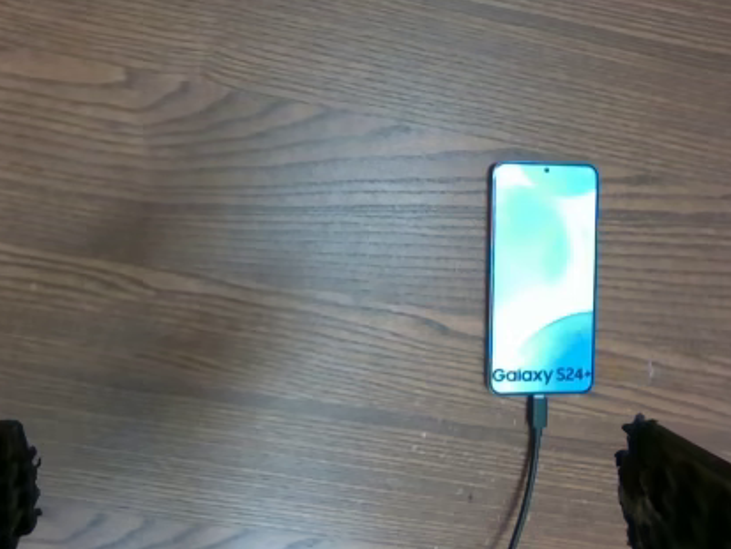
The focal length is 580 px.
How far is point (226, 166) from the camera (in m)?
0.371
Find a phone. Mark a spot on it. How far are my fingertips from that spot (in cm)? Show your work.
Where the fingertips would meet: at (308, 456), depth ≈ 9.5 cm
Phone: at (542, 191), depth ≈ 38.6 cm
Ahead = object depth - fingertip depth = 38.6 - 9.5 = 29.1 cm
Right of the fingertips ≈ 15.5 cm
Down from the fingertips ≈ -7.5 cm
Straight-line distance = sqrt(ahead^2 + right^2 + down^2) = sqrt(29.1^2 + 15.5^2 + (-7.5)^2) = 33.8 cm
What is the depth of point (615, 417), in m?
0.406
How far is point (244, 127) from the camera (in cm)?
37.2
